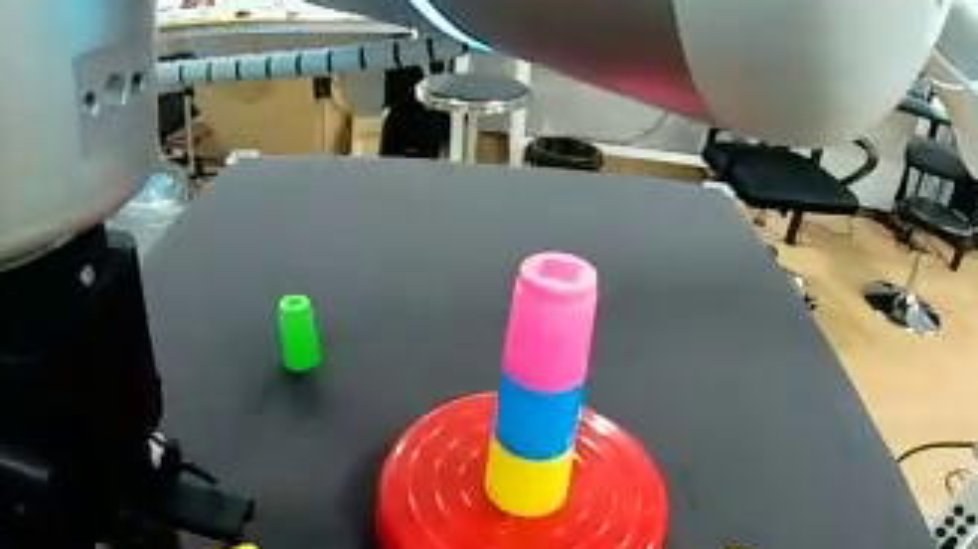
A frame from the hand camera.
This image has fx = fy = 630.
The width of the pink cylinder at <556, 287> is 37 millimeters.
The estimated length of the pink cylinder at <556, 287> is 63 millimeters.
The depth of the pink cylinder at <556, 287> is 277 millimeters.
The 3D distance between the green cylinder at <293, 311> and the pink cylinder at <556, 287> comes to 247 millimeters.
